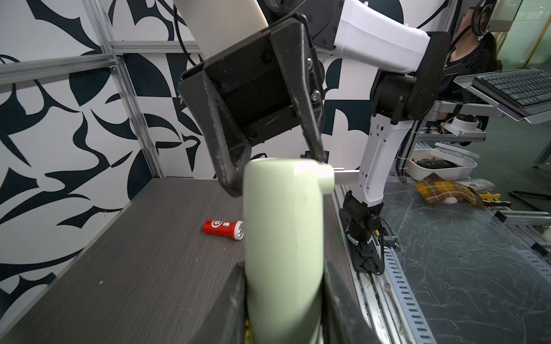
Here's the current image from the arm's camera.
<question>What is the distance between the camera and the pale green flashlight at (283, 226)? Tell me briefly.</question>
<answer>From the viewpoint of this photo, the pale green flashlight at (283, 226) is 7.2 centimetres away.</answer>
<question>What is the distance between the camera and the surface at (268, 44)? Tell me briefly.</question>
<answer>From the viewpoint of this photo, the surface at (268, 44) is 12.3 centimetres away.</answer>
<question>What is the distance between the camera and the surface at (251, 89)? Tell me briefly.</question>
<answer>From the viewpoint of this photo, the surface at (251, 89) is 14.2 centimetres away.</answer>
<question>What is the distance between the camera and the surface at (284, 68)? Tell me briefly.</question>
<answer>From the viewpoint of this photo, the surface at (284, 68) is 11.2 centimetres away.</answer>
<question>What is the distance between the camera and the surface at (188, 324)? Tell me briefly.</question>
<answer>From the viewpoint of this photo, the surface at (188, 324) is 39.2 centimetres away.</answer>
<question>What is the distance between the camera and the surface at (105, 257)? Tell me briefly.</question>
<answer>From the viewpoint of this photo, the surface at (105, 257) is 51.4 centimetres away.</answer>
